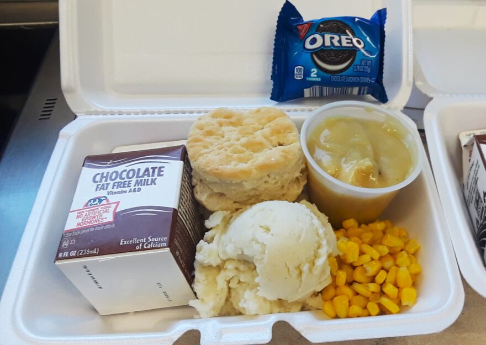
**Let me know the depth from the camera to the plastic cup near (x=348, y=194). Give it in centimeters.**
I'd estimate 36.8 centimeters.

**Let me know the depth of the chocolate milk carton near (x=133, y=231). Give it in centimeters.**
I'd estimate 34.0 centimeters.

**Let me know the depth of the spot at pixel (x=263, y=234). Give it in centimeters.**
I'd estimate 34.0 centimeters.

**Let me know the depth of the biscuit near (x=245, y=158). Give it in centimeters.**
I'd estimate 36.6 centimeters.

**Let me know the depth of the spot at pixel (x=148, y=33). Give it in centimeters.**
I'd estimate 44.3 centimeters.

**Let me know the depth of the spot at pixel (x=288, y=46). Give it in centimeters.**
I'd estimate 42.4 centimeters.

